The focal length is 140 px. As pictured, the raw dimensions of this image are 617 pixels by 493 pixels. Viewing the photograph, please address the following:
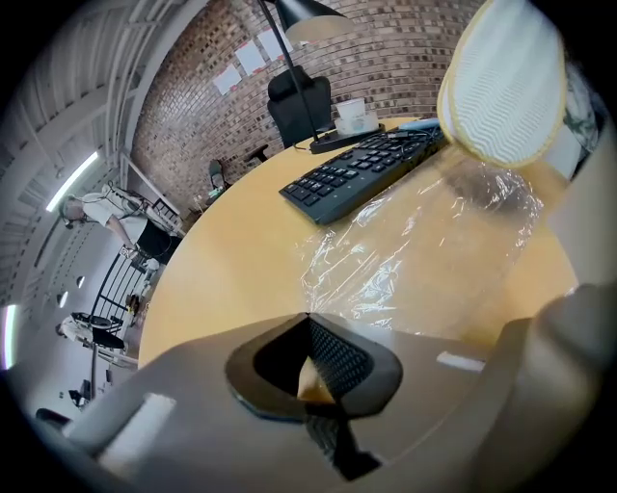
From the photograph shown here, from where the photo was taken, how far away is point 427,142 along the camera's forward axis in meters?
0.142

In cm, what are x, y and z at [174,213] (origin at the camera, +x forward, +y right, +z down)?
(310.5, -363.2, -85.7)

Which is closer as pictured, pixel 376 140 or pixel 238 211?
pixel 376 140

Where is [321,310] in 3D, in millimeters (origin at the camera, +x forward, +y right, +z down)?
(117, 12, 56)

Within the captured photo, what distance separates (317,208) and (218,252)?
0.194 metres

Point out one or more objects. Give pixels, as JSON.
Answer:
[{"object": "plastic film", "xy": [424, 240]}]

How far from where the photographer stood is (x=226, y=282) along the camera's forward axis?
0.180m

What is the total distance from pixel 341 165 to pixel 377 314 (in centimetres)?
19.8

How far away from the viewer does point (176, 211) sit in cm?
313.4

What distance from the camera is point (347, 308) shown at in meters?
0.111

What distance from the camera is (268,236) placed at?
198 millimetres

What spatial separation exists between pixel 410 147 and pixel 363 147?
8.0 cm

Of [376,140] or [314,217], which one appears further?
[376,140]

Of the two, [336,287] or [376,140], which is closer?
[336,287]

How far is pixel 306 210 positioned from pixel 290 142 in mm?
1168

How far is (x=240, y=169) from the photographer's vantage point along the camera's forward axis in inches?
71.79

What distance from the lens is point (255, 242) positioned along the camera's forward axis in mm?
204

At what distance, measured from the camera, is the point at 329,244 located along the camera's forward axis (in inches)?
5.55
